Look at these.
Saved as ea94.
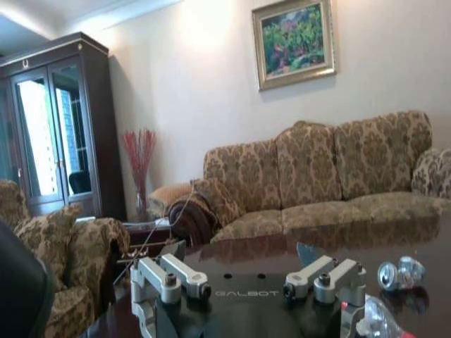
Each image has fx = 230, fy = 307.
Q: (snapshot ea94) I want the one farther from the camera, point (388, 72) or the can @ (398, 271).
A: Point (388, 72)
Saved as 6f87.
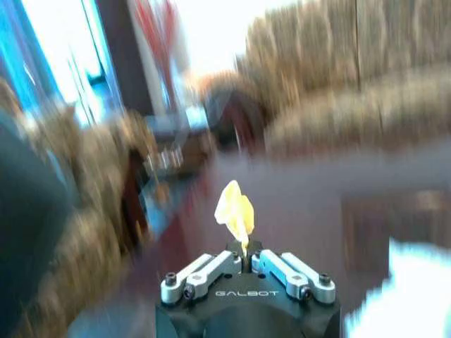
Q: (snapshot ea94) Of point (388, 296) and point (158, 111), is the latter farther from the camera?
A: Yes
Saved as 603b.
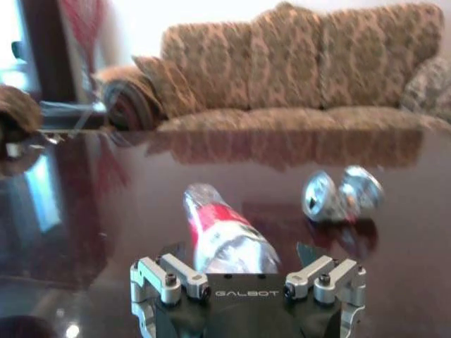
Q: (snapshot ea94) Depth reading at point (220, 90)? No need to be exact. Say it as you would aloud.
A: Two hundred fifty-six centimetres
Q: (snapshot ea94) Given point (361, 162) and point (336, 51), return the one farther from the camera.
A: Point (336, 51)
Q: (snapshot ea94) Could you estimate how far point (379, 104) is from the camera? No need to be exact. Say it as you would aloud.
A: Two hundred twenty-five centimetres
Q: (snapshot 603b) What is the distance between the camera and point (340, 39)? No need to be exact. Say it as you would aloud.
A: One hundred sixty centimetres
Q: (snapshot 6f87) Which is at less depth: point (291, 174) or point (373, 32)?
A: Point (291, 174)
